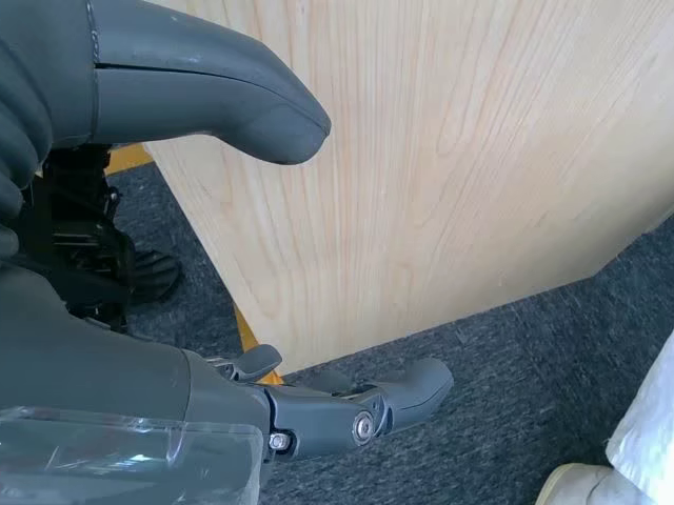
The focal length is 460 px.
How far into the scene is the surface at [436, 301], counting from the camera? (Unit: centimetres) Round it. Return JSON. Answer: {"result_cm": 61}
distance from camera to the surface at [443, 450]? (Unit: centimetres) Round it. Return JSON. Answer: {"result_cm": 64}
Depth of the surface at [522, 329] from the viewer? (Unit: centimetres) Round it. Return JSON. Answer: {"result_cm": 71}
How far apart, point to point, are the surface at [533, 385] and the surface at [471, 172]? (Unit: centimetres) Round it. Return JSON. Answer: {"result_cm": 45}
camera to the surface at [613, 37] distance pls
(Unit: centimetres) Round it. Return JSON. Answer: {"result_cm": 28}
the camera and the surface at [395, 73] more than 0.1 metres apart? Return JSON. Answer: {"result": true}
